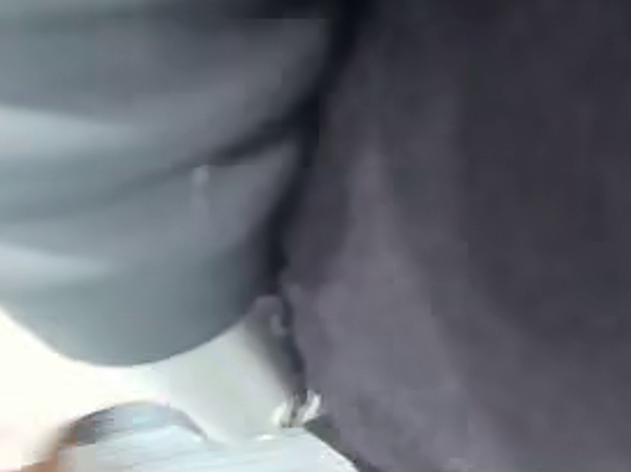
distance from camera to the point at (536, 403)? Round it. About 7 cm.
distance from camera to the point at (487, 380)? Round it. About 7 cm.
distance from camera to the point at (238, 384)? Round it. About 9 cm.
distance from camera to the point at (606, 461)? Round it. About 6 cm.
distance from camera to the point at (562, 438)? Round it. About 6 cm.
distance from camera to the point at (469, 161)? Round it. About 7 cm.
